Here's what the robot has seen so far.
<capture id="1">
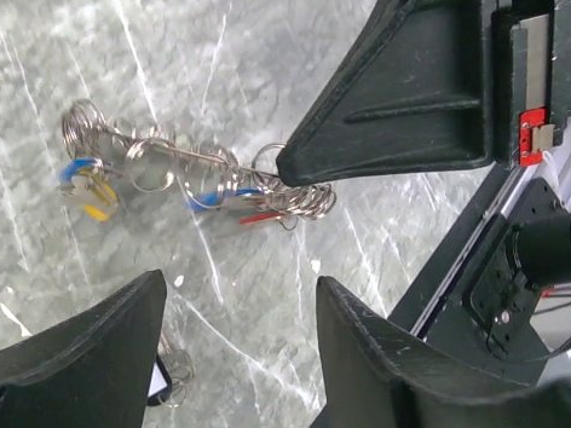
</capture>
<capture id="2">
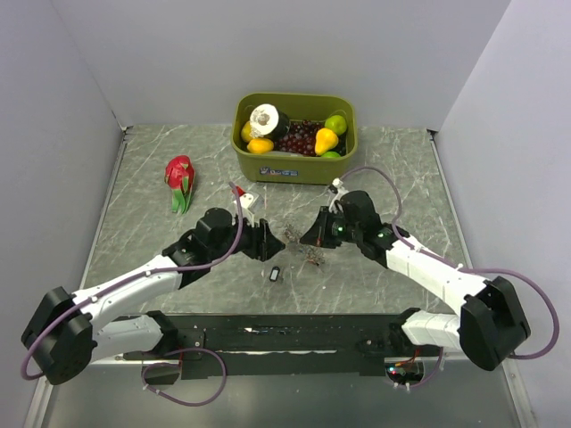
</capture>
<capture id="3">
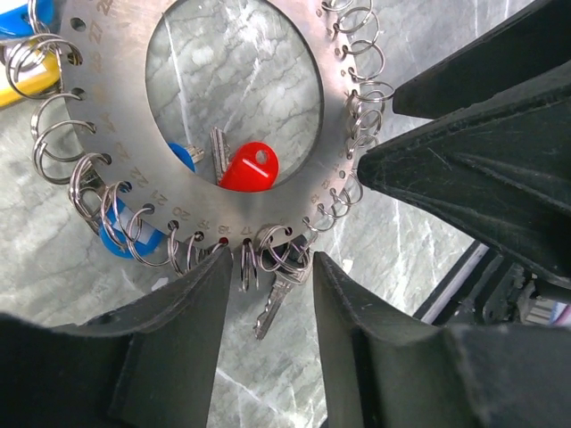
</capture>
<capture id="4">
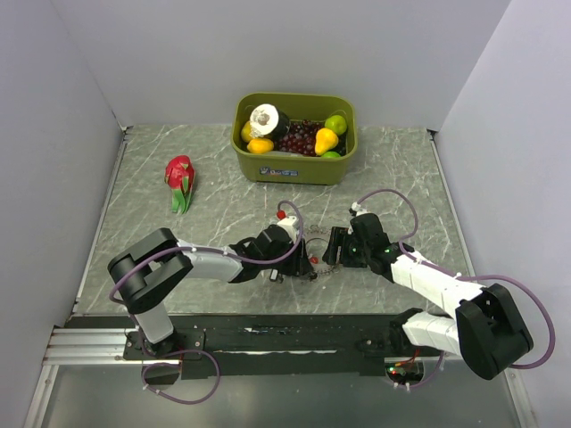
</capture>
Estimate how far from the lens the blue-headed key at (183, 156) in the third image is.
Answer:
Approximately 14.2 cm.
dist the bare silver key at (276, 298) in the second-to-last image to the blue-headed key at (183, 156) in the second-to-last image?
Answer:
About 8.5 cm.
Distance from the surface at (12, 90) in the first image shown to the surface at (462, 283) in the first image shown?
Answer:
I get 38.1 cm.
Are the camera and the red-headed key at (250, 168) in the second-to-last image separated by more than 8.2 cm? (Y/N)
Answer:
Y
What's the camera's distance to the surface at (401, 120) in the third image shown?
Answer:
It's about 21.8 cm away.
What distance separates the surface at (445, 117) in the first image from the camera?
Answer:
Around 17.8 cm.
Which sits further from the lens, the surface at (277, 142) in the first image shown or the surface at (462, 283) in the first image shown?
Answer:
The surface at (462, 283) in the first image shown is further.
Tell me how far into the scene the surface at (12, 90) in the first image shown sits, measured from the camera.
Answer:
27.7 cm or so.
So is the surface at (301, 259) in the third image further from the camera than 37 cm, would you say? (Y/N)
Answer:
N
